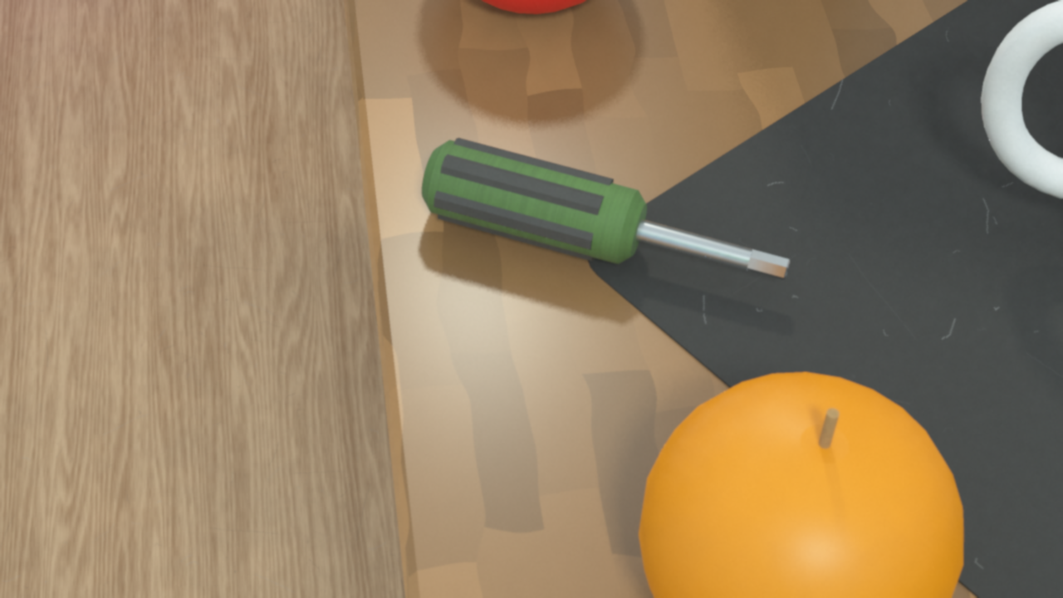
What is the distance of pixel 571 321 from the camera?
468mm

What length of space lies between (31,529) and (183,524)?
9.9cm

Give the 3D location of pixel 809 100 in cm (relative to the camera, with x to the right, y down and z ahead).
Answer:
(8.1, -5.8, 52.8)

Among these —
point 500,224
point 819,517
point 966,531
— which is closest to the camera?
point 819,517

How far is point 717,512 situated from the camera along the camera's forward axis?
0.364 meters

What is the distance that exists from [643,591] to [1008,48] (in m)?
0.163

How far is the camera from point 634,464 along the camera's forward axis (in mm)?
439

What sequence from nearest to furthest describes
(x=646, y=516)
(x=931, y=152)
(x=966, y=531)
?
(x=646, y=516), (x=966, y=531), (x=931, y=152)

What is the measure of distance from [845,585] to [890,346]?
0.401 feet

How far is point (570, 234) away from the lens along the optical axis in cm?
46.8

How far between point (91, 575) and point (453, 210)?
2.525 feet

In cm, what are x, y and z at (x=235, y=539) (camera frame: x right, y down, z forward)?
(-19.5, 15.8, 119.3)

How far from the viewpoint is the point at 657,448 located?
44.2 centimetres

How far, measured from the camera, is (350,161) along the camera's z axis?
1.429 m

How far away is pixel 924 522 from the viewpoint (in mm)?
364

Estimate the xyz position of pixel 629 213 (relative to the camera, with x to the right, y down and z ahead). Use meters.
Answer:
(0.025, -0.022, 0.466)

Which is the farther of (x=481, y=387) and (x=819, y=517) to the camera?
(x=481, y=387)

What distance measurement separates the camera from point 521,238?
1.573 ft

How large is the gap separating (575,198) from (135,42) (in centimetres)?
111.4

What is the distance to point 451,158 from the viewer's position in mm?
473

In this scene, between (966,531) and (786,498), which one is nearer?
(786,498)

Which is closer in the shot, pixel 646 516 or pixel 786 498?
pixel 786 498

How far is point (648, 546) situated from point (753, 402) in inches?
1.48
